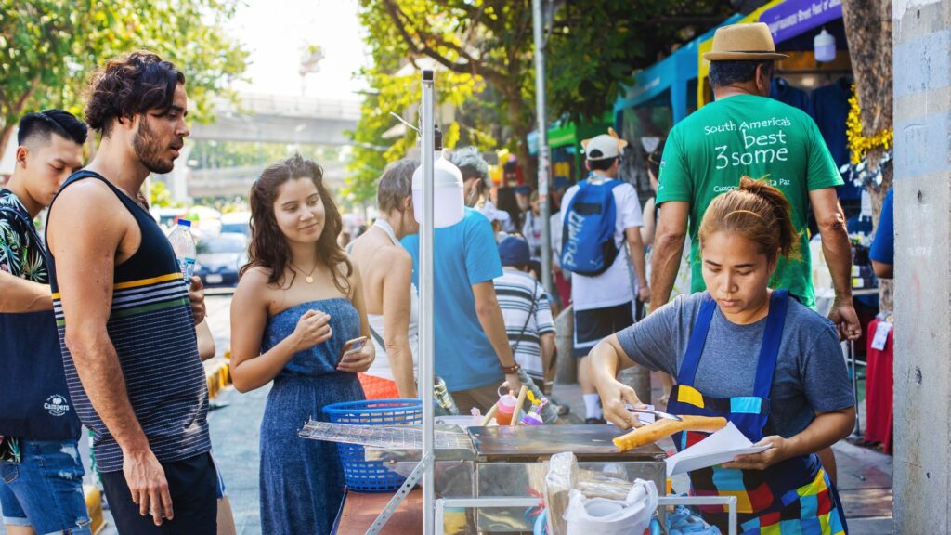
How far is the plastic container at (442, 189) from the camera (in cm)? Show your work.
Endpoints: (437, 151), (437, 228)
Actual size ≈ 25.3 cm
Size in the image = 228 − 151 = 77 px
Focal length ≈ 980 px
Depth = focal length × actual size ÷ size in the image = 980 × 25.3 ÷ 77 = 322.0 cm
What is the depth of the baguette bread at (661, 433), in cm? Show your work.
Endpoints: (612, 441), (724, 417)
Actual size ≈ 28.0 cm
Size in the image = √((724 − 612)² + (441 − 417)²) = 115 px
Depth = focal length × actual size ÷ size in the image = 980 × 28.0 ÷ 115 = 238.6 cm
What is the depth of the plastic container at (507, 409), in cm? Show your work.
Endpoints: (508, 394), (503, 425)
Actual size ≈ 11.3 cm
Size in the image = √((508 − 503)² + (425 − 394)²) = 31 px
Depth = focal length × actual size ÷ size in the image = 980 × 11.3 ÷ 31 = 357.2 cm
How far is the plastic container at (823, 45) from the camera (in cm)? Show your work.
Endpoints: (824, 29), (824, 62)
Actual size ≈ 27.3 cm
Size in the image = 62 − 29 = 33 px
Depth = focal length × actual size ÷ size in the image = 980 × 27.3 ÷ 33 = 810.7 cm
